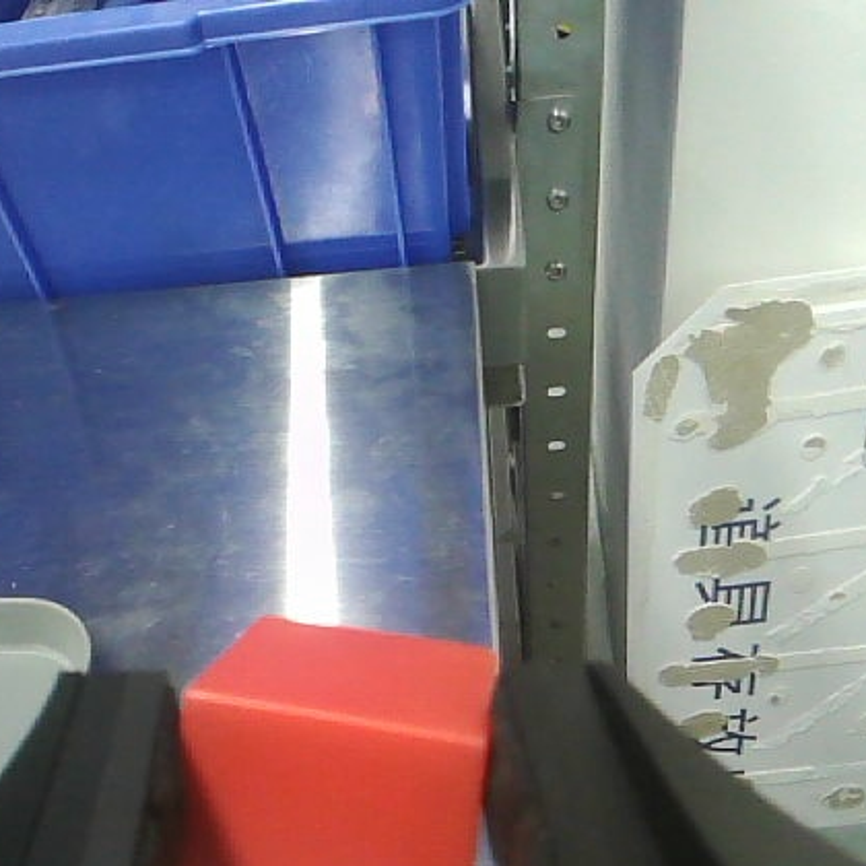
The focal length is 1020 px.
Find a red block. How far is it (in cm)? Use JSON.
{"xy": [335, 741], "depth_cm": 10.4}
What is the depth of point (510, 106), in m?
0.61
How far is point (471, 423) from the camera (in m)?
0.41
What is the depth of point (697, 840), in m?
0.08
